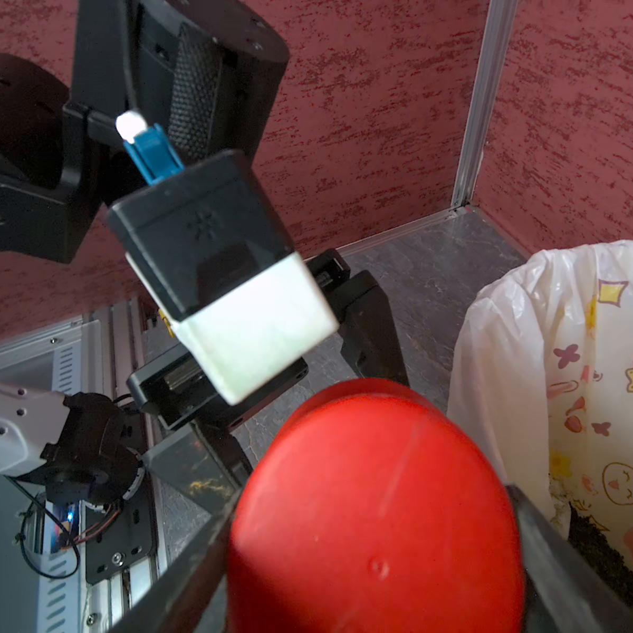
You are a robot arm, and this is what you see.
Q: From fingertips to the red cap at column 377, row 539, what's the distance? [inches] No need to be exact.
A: 1
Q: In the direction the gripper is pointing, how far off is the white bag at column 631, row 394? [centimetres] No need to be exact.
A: 18
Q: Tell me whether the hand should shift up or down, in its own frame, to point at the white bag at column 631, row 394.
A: down
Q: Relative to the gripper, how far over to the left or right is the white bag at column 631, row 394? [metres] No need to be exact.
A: right: 0.22
